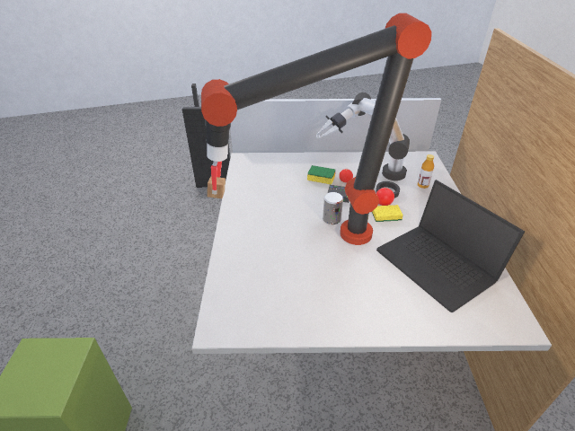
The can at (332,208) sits 150 centimetres from the camera.
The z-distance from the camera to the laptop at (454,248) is 141 centimetres.
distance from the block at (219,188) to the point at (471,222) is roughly 84 centimetres
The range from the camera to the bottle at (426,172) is 169 centimetres.
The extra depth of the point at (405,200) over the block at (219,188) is 44 centimetres.
